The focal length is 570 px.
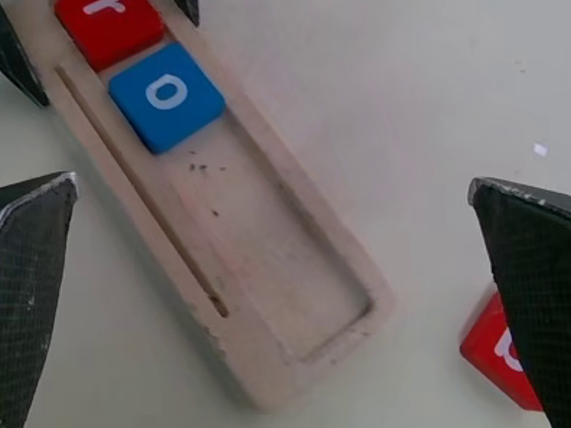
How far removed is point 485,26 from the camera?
0.831 feet

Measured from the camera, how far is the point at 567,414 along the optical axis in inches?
3.21

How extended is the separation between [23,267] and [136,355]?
105mm

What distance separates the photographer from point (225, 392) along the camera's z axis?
6.94 inches

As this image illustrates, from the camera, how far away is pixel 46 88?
0.18 metres

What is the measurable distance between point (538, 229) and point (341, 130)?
0.14 metres

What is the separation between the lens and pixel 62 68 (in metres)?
0.19

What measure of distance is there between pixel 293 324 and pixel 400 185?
0.223 ft

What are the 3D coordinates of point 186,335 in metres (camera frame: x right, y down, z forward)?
(-0.031, 0.037, 0.178)

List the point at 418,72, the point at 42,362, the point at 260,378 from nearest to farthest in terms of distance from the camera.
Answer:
the point at 42,362 < the point at 260,378 < the point at 418,72

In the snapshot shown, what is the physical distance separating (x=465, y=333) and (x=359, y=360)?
39 mm

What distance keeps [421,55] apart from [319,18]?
4.6 cm

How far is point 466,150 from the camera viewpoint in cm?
22.9

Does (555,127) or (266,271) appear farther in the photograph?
(555,127)

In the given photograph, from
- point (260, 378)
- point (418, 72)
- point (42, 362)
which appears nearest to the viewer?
point (42, 362)

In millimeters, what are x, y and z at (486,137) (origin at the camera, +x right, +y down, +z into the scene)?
(79, -31, 233)

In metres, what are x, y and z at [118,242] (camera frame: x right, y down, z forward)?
(-0.054, 0.009, 0.181)

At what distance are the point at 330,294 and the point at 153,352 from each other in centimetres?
6.0

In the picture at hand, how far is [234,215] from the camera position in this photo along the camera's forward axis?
0.19 meters

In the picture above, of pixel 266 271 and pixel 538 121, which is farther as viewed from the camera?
pixel 538 121

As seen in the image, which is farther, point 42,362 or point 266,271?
point 266,271

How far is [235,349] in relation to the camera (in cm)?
18.0

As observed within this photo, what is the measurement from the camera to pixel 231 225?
189 millimetres
